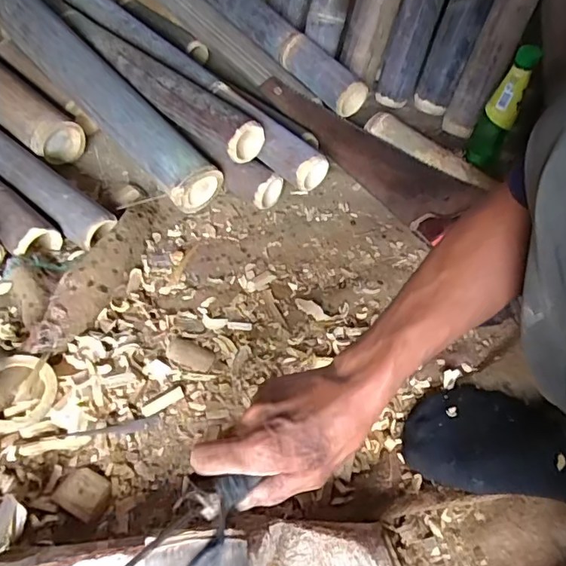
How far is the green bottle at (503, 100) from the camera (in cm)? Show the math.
Endpoints: (533, 44), (474, 166)
True span ≈ 20.1 cm
Span in pixels = √((533 − 474)² + (166 − 44)²) = 136 px
Focal length ≈ 500 px
Depth = focal length × true span / span in pixels = 500 × 20.1 / 136 = 73.9 cm
